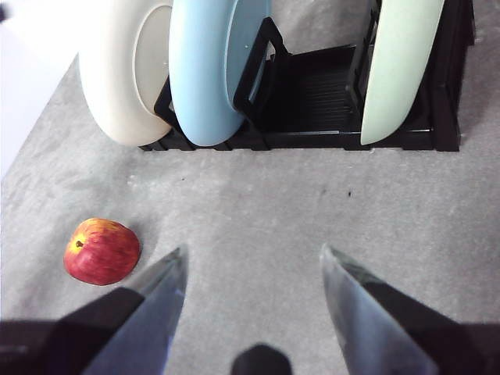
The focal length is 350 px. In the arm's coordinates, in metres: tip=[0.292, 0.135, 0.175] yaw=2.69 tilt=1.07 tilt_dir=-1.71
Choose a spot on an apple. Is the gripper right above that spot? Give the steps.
Apple: pixel (100, 250)
Spot straight below the gripper: (367, 341)
Error right in the picture ≈ -0.247 m
Error up in the picture ≈ 0.103 m
Picture right, in the arm's axes = (cos(yaw), sin(yaw)) = (cos(2.69), sin(2.69)) = (-0.900, 0.436)
Picture up, in the arm's axes = (-sin(yaw), cos(yaw)) = (-0.436, -0.900)
Move = error right × picture right + error up × picture up = -0.247 × (-0.900, 0.436) + 0.103 × (-0.436, -0.900) = (0.177, -0.200) m
New position = tip + move = (0.292, 0.135) + (0.177, -0.200) = (0.469, -0.065) m
Distance to move = √(0.177² + (-0.200)²) = 0.267 m
Lined up (within 0.02 m)? 0.267 ≥ 0.02, so no
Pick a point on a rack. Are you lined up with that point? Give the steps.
Rack: pixel (312, 102)
Spot straight below the gripper: (367, 341)
Error right in the picture ≈ -0.009 m
Error up in the picture ≈ 0.230 m
Picture right, in the arm's axes = (cos(yaw), sin(yaw)) = (cos(2.69), sin(2.69)) = (-0.900, 0.436)
Picture up, in the arm's axes = (-sin(yaw), cos(yaw)) = (-0.436, -0.900)
Move = error right × picture right + error up × picture up = -0.009 × (-0.900, 0.436) + 0.230 × (-0.436, -0.900) = (-0.092, -0.211) m
New position = tip + move = (0.292, 0.135) + (-0.092, -0.211) = (0.200, -0.076) m
Distance to move = √((-0.092)² + (-0.211)²) = 0.230 m
Lined up (within 0.02 m)? 0.230 ≥ 0.02, so no
